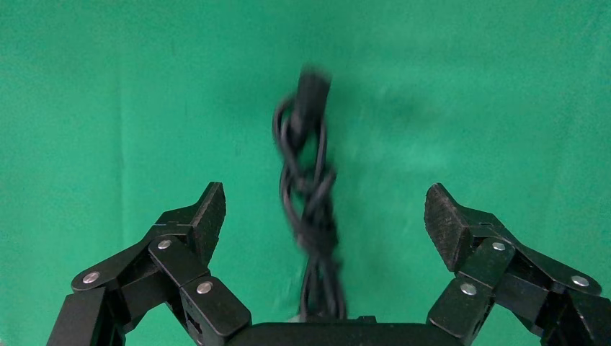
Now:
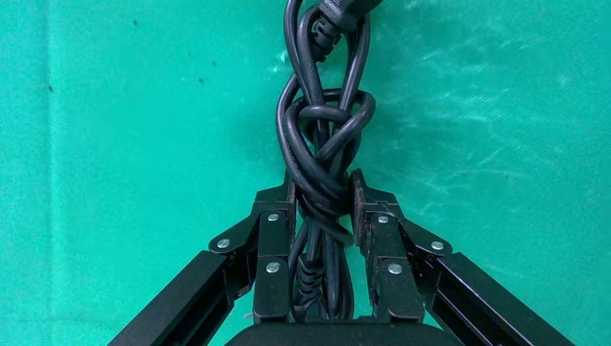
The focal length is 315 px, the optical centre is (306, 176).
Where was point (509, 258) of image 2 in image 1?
hidden
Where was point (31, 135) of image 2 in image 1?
[115, 222]
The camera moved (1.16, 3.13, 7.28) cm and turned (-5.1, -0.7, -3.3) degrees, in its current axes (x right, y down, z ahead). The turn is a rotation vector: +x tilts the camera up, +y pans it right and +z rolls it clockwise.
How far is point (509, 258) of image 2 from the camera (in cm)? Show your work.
In image 1: hidden, so can't triangulate
Depth by eye ≈ 18.1 cm
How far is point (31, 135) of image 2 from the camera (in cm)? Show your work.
In image 1: (115, 222)
Lens distortion: small
With the camera's turn undone = (115, 222) rotated by (5.1, 0.7, 3.3) degrees = (120, 183)
Shift in x = 120 - 31 = 89 px
Pixels from centre = 120 - 306 = -186 px
Depth = (focal length × move right - pixels from centre × move ahead) / shift = (315 × 1.16 - (-186) × 7.28) / 89 = (365.4 - (-1354.08)) / 89 = 1719.48 / 89 = 19.3 cm
